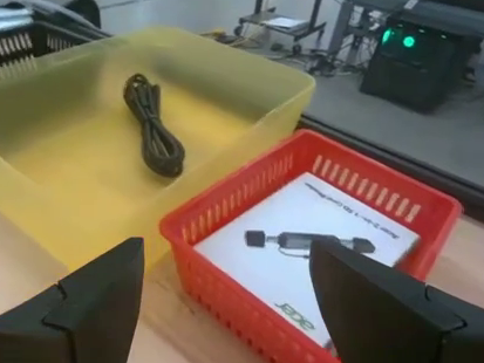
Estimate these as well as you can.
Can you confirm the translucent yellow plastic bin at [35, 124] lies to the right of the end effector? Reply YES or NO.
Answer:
NO
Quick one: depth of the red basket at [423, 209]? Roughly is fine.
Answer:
approximately 24 cm
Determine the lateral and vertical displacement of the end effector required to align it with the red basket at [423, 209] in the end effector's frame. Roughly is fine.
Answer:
right by 14 cm, then down by 4 cm
